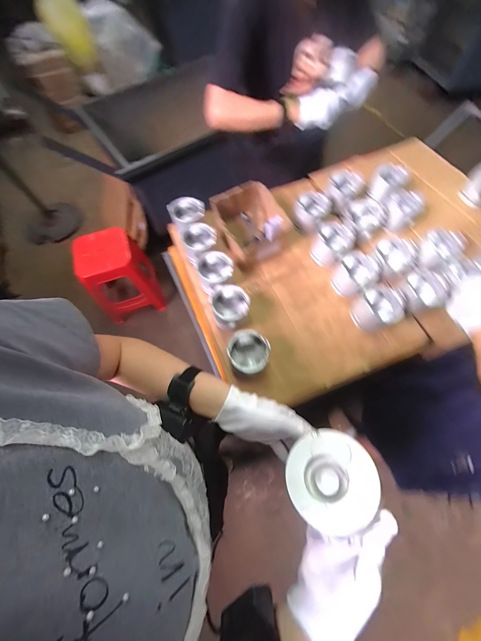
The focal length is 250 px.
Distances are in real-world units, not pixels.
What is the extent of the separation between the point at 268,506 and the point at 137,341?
1.20 m

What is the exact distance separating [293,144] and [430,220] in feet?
1.78

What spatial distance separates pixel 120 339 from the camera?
404 mm

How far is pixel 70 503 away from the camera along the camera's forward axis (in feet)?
0.61

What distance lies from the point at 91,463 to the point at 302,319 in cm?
54.4

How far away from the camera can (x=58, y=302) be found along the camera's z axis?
30.2 centimetres

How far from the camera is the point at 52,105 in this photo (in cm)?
143.9

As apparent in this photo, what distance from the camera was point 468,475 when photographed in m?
0.57

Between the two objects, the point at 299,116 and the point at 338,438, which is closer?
the point at 338,438

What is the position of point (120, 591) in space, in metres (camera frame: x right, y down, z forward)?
(-0.087, 0.197, 0.180)

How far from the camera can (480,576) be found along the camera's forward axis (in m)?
1.06

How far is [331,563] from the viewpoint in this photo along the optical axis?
27.2 centimetres

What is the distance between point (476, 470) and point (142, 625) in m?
0.71

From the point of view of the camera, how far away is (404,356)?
0.61 metres

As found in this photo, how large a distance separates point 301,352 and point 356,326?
0.16 m

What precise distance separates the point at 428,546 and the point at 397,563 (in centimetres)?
16.7

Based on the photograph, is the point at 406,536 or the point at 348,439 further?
the point at 406,536

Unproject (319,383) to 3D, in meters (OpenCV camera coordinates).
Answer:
(0.187, 0.149, 0.584)

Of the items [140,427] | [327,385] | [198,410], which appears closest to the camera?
[140,427]

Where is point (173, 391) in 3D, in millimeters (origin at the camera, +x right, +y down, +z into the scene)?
(-99, 104, 364)

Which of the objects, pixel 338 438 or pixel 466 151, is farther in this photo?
pixel 466 151

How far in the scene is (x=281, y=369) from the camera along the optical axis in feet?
2.03

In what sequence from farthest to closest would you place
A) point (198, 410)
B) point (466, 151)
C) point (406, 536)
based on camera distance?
point (406, 536), point (466, 151), point (198, 410)
